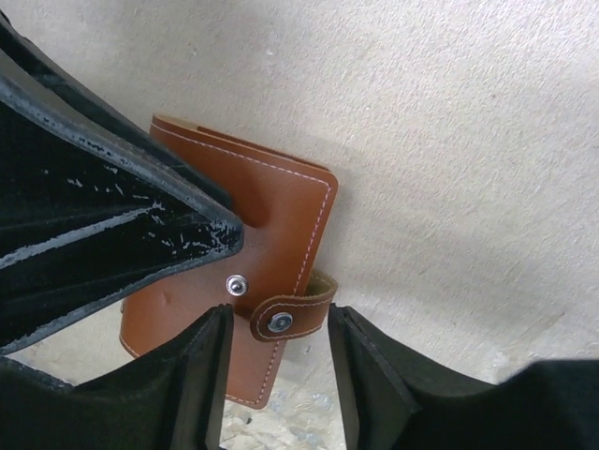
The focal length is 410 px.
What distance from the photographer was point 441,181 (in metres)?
0.158

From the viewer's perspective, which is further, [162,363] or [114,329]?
[114,329]

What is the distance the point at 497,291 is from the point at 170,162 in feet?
0.448

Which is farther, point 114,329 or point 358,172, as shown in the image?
point 114,329

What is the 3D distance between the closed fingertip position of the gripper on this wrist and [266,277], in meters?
0.013

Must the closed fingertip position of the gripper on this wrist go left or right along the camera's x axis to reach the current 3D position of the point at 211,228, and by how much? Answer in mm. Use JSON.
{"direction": "left", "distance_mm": 20}

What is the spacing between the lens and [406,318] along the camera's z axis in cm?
17.7

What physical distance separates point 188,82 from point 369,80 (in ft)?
0.231

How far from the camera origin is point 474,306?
0.171 metres

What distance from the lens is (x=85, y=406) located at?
1.65 inches

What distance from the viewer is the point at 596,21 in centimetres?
13.6

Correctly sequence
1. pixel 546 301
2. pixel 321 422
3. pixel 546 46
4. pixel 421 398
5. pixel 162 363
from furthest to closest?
1. pixel 321 422
2. pixel 546 301
3. pixel 546 46
4. pixel 162 363
5. pixel 421 398

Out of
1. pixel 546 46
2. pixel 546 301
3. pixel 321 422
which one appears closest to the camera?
pixel 546 46

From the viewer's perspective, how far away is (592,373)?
0.035 metres

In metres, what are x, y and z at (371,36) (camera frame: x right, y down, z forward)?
(0.026, -0.068, 0.147)

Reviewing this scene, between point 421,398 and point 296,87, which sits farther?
point 296,87

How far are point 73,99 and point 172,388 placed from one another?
83 mm

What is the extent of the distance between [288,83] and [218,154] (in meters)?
0.039

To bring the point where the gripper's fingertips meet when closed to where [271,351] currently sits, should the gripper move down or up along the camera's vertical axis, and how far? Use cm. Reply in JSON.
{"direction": "down", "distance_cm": 2.3}

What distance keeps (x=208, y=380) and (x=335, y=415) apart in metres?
0.120

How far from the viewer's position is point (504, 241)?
0.530ft

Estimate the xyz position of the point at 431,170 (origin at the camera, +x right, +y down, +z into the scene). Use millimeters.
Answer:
(51, -21, 157)

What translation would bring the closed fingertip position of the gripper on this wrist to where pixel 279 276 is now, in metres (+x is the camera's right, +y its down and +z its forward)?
(-0.001, -0.009, 0.006)

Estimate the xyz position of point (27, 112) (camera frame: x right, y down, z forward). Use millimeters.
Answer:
(-52, -21, 75)

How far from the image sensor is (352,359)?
10.3cm

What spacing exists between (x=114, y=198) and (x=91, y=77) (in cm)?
9.1

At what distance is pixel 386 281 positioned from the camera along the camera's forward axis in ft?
0.569
